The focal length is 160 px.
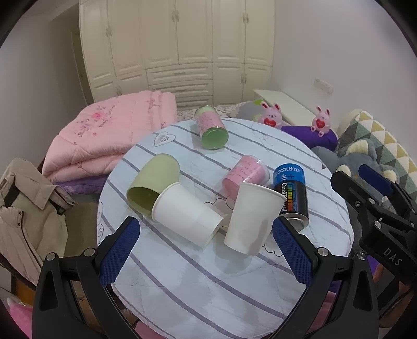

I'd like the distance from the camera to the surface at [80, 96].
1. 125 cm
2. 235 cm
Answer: 2.
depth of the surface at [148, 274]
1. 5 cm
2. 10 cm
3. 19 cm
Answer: 3.
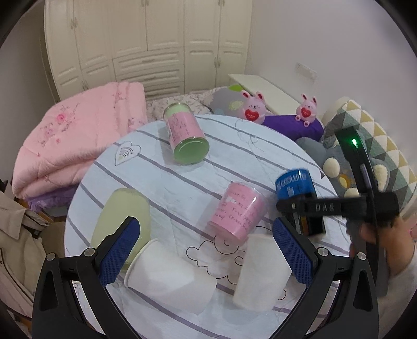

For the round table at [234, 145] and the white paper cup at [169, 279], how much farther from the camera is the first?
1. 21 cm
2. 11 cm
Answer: 1.
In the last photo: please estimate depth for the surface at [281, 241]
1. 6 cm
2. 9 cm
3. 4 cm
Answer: 2.
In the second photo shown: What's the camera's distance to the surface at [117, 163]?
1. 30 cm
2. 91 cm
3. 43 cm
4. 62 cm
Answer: 1.
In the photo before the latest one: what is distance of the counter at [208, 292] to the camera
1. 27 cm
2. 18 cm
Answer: 2.
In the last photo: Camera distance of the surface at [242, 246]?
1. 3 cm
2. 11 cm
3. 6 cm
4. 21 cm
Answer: 4.
